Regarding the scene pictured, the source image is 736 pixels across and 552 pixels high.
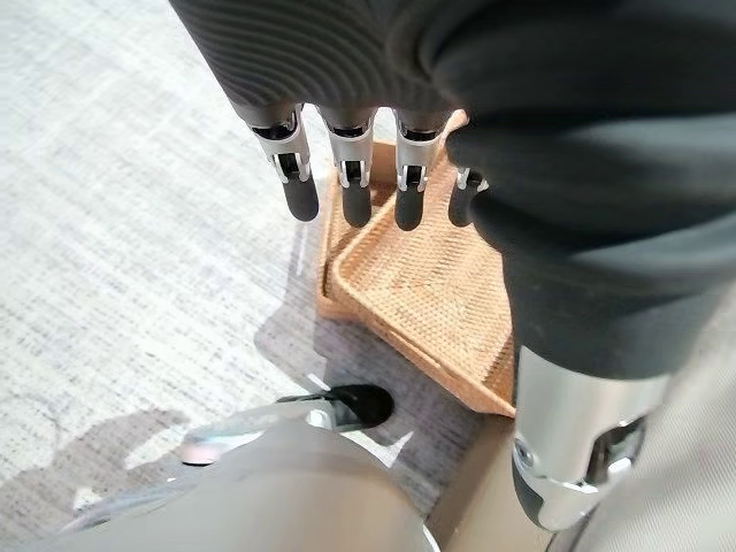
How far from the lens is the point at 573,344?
0.061m

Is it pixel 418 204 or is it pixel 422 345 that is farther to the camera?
pixel 422 345

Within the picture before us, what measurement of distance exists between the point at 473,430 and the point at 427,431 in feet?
0.263

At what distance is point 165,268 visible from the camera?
586mm

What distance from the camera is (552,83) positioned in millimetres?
44

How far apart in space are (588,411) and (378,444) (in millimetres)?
555

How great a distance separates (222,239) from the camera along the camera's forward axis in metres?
0.610

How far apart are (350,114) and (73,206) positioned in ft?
2.234

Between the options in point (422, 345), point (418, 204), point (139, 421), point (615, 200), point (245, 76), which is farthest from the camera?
point (139, 421)

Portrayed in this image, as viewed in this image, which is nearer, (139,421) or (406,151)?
(406,151)

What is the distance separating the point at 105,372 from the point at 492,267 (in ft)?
1.977

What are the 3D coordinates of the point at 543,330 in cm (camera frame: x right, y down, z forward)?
(3.0, 0.6, 6.4)

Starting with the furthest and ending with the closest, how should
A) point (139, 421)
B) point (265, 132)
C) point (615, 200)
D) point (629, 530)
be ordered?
point (139, 421) → point (629, 530) → point (265, 132) → point (615, 200)

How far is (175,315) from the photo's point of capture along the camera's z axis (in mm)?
573

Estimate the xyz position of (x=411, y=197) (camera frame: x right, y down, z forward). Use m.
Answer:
(0.017, -0.047, 0.170)

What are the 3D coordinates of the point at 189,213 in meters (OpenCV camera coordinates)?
(-0.316, -0.141, 0.612)

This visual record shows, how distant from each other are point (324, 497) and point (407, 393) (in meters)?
0.448

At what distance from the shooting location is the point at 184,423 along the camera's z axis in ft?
1.776

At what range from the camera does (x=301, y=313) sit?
1.978ft

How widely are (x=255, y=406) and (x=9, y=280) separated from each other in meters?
0.424

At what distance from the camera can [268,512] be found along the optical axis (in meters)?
0.145

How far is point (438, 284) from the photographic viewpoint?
524mm

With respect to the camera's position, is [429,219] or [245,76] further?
[429,219]
